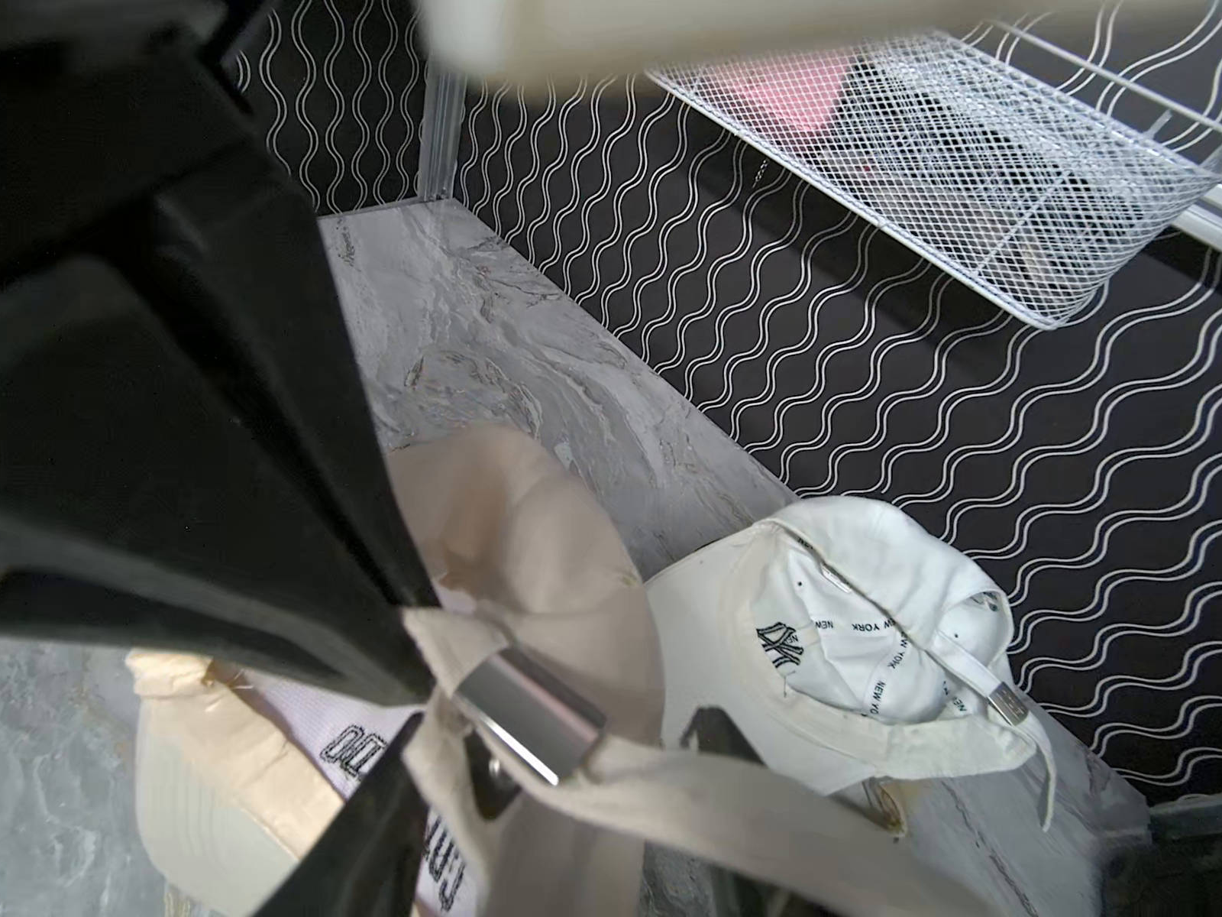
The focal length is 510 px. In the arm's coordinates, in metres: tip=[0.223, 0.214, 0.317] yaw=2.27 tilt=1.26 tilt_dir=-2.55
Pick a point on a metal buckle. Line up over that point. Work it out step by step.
Metal buckle: at (526, 715)
Spot straight below the gripper: (574, 740)
Offset right in the image ≈ -0.013 m
Offset up in the image ≈ -0.003 m
Image right, in the arm's axes = (cos(yaw), sin(yaw)) = (cos(2.27), sin(2.27)) = (-0.644, 0.765)
Image up, in the arm's axes = (-sin(yaw), cos(yaw)) = (-0.765, -0.644)
Move = offset right * image right + offset up * image up = -0.013 * (-0.644, 0.765) + (-0.003) * (-0.765, -0.644) = (0.011, -0.008) m
New position = tip + move = (0.223, 0.214) + (0.011, -0.008) = (0.234, 0.206) m
Length of the move = sqrt(0.011^2 + (-0.008)^2) = 0.014 m
Lined up before the move (within 0.02 m)? 0.014 < 0.02, so yes
